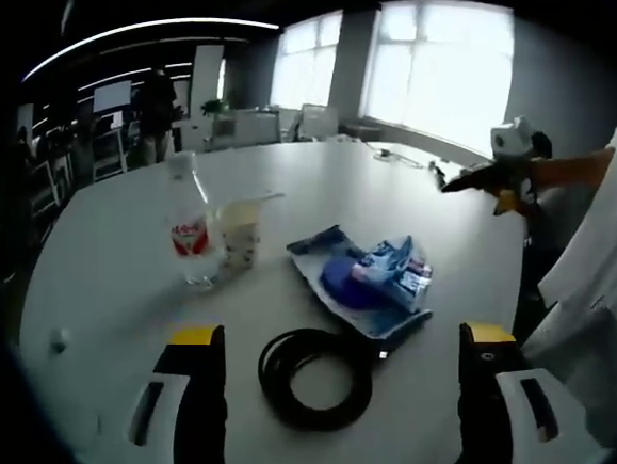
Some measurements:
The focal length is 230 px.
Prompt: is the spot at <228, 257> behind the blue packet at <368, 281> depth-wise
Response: yes

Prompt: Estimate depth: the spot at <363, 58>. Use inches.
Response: 85.7 inches

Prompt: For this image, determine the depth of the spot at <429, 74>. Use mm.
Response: 1699 millimeters

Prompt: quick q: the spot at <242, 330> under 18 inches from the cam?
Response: yes

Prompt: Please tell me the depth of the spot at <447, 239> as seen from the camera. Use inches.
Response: 17.4 inches

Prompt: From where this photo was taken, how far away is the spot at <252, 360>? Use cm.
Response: 20.5 centimeters

